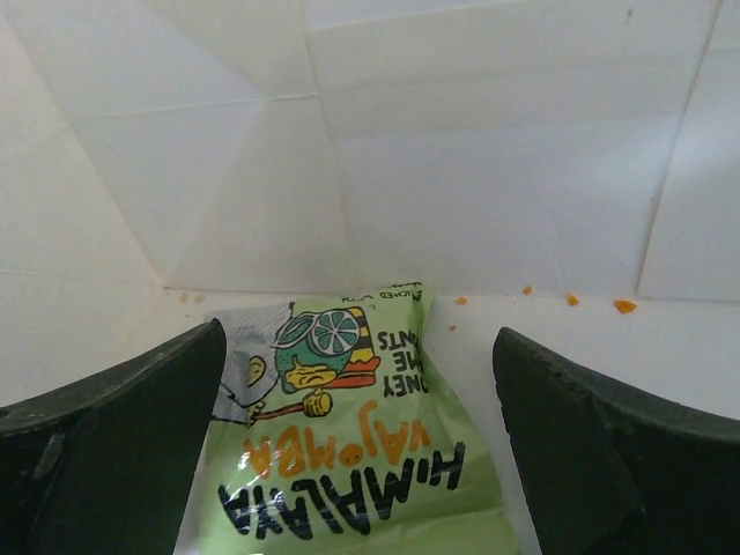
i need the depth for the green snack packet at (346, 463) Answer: That's 13.0 cm.
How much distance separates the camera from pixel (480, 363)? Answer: 15.4 cm from the camera.
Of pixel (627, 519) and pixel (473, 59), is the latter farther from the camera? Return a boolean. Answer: true
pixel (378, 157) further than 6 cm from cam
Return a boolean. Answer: true
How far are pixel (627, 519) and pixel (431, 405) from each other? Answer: I get 6.6 cm.
